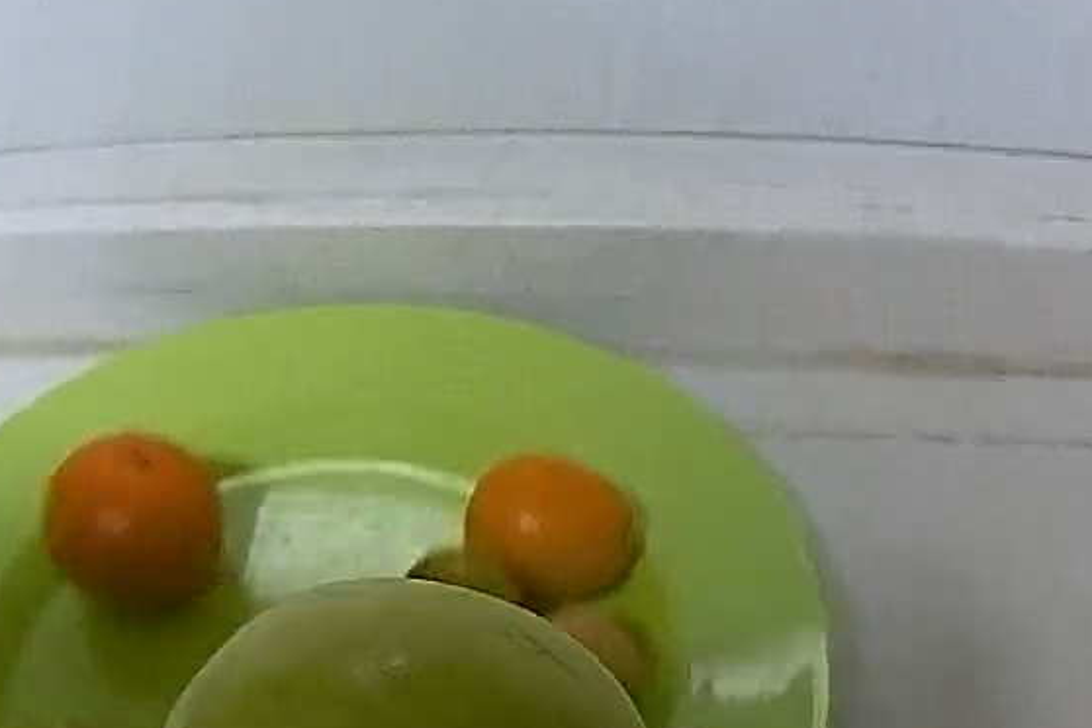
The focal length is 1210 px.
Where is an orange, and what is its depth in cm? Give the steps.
Pixel: (136, 533)
Edge pixels: (44, 522), (222, 522)
Size in pixels = 222 - 44 = 178 px
Real size ≈ 4.0 cm
Distance from the camera = focal length · real size / size in pixels = 1210 · 4.0 / 178 = 27.2 cm
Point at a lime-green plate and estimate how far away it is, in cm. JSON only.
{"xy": [353, 427], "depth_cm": 30.5}
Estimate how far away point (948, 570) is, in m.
0.264
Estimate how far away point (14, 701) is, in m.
0.258
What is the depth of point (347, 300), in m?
0.335
